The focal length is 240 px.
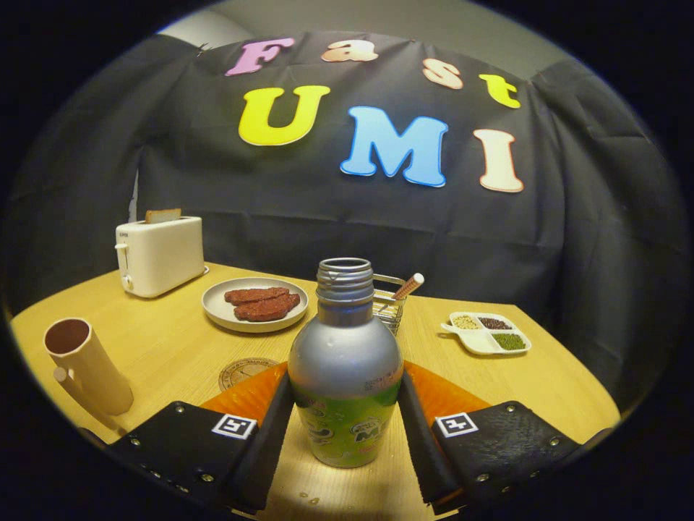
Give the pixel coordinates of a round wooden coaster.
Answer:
[243,370]

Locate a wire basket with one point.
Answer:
[391, 304]

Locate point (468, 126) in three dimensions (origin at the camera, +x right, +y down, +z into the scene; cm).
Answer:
(41.2, -53.2, 60.4)

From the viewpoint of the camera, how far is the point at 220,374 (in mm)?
214

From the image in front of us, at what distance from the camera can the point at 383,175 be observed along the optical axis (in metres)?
0.652

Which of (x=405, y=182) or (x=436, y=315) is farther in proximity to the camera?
(x=405, y=182)

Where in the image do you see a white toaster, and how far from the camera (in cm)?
(160,253), 37.9 cm

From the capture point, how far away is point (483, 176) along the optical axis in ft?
2.046

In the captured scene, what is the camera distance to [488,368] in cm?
27.2

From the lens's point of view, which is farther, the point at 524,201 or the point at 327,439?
the point at 524,201

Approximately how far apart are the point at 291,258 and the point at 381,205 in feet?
1.064

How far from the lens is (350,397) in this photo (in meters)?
0.092

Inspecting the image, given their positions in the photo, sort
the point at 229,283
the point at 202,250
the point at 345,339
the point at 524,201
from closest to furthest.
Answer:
1. the point at 345,339
2. the point at 229,283
3. the point at 202,250
4. the point at 524,201

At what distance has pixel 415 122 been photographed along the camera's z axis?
24.20 inches

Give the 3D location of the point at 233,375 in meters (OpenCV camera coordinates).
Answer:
(-0.128, 0.147, 0.216)

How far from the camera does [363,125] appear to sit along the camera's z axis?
0.625 metres

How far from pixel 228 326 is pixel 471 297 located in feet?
2.258

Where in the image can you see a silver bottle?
[345, 361]

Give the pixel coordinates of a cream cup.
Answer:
[88,365]

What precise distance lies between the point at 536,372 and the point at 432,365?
0.190 meters

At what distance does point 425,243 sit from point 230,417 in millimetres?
686

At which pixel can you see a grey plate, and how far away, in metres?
(220, 308), 0.360 metres

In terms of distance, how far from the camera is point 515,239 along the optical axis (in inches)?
24.63
